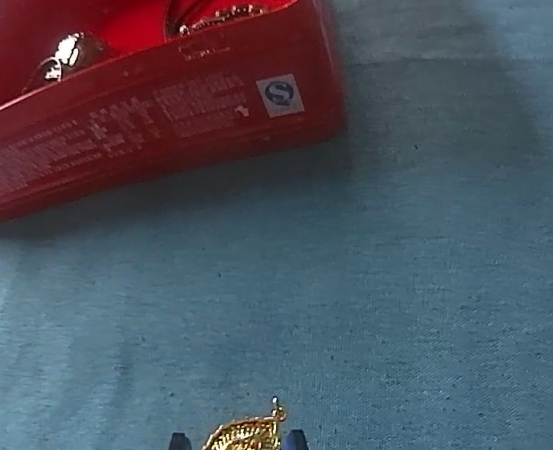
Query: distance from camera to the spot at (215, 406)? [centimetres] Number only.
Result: 15.7
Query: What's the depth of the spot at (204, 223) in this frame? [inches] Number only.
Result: 8.1
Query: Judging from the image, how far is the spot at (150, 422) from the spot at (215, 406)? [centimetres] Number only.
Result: 2.5
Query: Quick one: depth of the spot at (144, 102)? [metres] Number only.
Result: 0.193
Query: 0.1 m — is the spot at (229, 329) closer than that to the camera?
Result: No.
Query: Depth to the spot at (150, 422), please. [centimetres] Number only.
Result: 15.9
